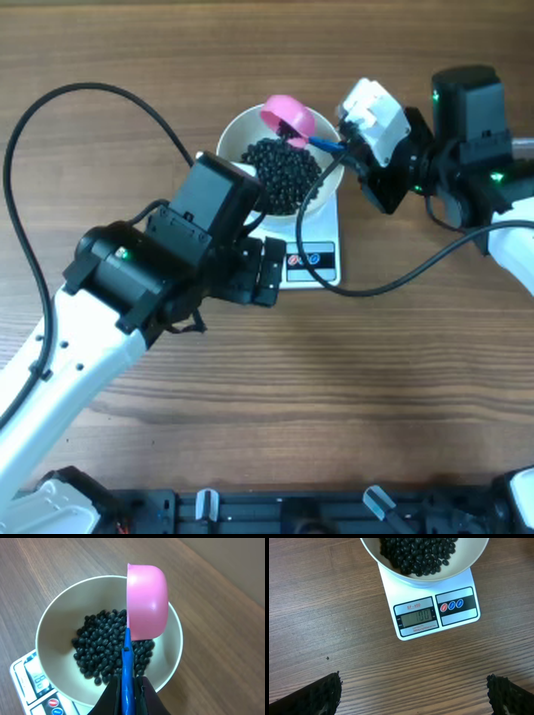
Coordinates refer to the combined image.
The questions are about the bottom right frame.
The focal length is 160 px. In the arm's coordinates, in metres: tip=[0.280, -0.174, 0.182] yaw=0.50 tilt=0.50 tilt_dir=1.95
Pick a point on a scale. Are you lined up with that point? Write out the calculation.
Scale: at (458, 611)
Going straight down, the gripper lands at: (411, 649)
Gap right in the picture ≈ 0.081 m
Gap up in the picture ≈ 0.066 m
Picture right, in the arm's axes = (cos(yaw), sin(yaw)) = (cos(0.50), sin(0.50)) = (0.878, 0.479)
Picture up, in the arm's axes = (-sin(yaw), cos(yaw)) = (-0.479, 0.878)
Move = gap right × picture right + gap up × picture up = 0.081 × (0.878, 0.479) + 0.066 × (-0.479, 0.878) = (0.040, 0.097) m
Goal = tip + move = (0.280, -0.174) + (0.040, 0.097) = (0.320, -0.077) m
Length of the move = √(0.040² + 0.097²) = 0.105 m
Lined up (within 0.02 m)? 0.105 ≥ 0.02, so no
